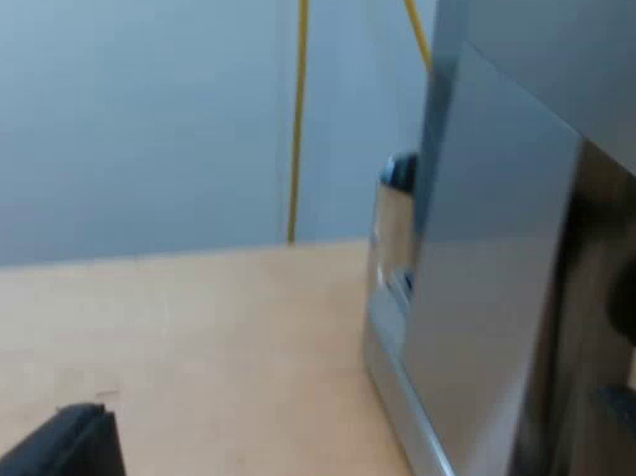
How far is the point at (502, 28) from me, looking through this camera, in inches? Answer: The camera sees the point at (502, 28) at a depth of 10.4 inches.
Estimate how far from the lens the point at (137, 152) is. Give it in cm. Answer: From where the picture was taken, the point at (137, 152) is about 99.5 centimeters away.
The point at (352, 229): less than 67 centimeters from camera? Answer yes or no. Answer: No.
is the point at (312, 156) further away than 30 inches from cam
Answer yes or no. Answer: Yes.
